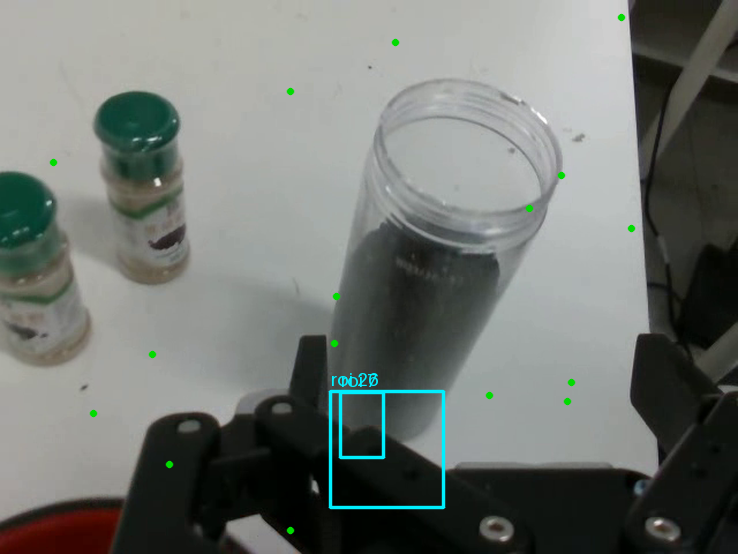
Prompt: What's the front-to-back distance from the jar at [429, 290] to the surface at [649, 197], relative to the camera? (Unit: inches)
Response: 39.1 in.

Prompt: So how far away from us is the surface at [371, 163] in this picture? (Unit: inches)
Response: 9.0 in.

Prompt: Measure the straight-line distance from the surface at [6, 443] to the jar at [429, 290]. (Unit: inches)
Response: 8.5 in.

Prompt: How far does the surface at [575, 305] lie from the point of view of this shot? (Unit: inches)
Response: 16.4 in.

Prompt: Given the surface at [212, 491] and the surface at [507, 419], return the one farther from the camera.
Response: The surface at [507, 419].

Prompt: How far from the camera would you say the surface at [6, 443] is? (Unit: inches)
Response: 12.7 in.

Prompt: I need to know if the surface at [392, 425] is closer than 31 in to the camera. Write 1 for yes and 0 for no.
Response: 1

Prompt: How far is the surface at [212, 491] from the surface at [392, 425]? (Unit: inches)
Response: 8.6 in.

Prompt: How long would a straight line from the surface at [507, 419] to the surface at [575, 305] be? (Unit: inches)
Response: 3.6 in.

